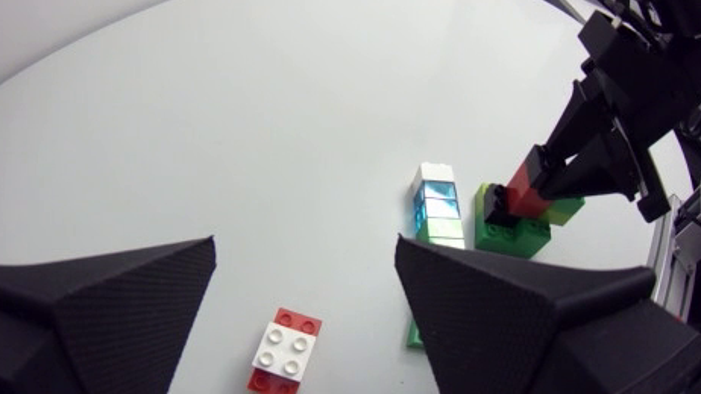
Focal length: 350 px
Q1. What's the depth of the point at (282, 46) in this frame (inches)?
A1. Roughly 17.7 inches.

Q2. Which one's nearer, the point at (484, 158) or the point at (548, 193)?
A2. The point at (548, 193) is closest.

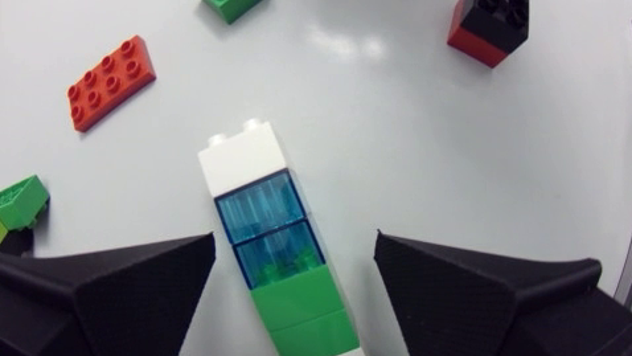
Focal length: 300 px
Q3. What's the depth of the point at (452, 3) in this frame (inches)?
A3. Roughly 5.7 inches.

Q4. Which one's nearer, the point at (246, 253) or the point at (421, 262)?
A4. The point at (421, 262) is closest.

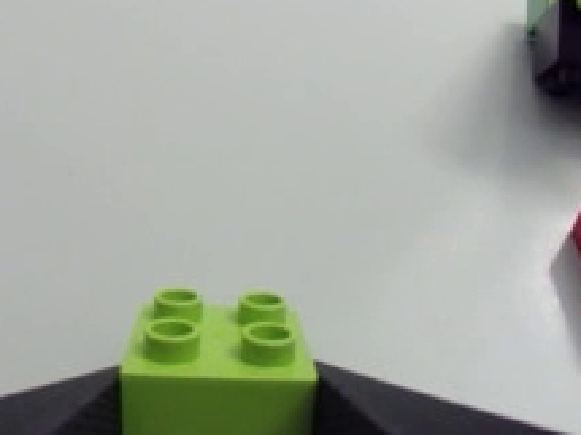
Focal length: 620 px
Q5. What's the depth of the point at (144, 409) in this frame (inches)?
A5. Roughly 3.7 inches.

Q6. Which one's nearer, the point at (422, 339) or the point at (352, 104)?
A6. The point at (422, 339) is closest.

